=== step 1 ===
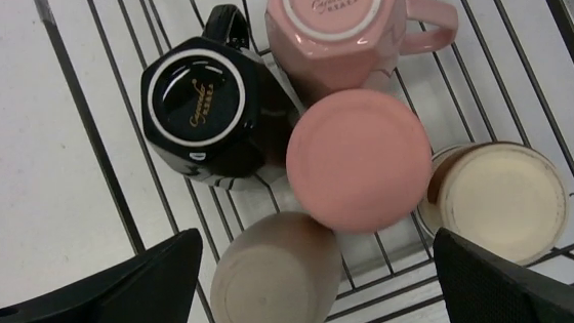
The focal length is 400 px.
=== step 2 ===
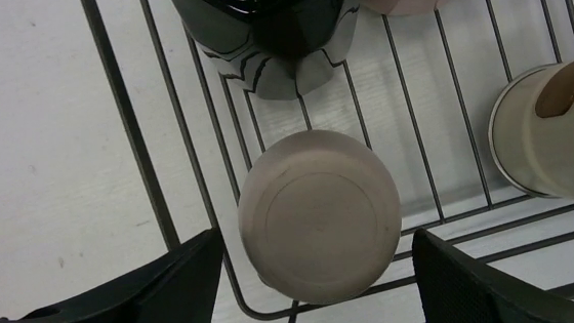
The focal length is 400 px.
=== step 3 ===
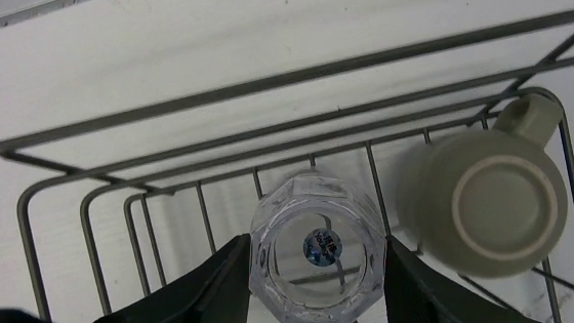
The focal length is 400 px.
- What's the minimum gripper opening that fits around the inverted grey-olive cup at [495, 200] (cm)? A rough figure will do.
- Roughly 6 cm.
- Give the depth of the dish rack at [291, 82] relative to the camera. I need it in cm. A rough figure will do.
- Roughly 12 cm.
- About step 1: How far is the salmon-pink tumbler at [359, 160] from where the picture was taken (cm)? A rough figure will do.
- Roughly 16 cm.
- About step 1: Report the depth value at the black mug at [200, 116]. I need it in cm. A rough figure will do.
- Roughly 19 cm.
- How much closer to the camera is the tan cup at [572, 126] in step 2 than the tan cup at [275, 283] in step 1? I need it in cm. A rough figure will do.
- 3 cm.
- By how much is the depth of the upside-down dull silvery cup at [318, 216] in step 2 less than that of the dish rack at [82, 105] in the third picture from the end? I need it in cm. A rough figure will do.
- 9 cm.
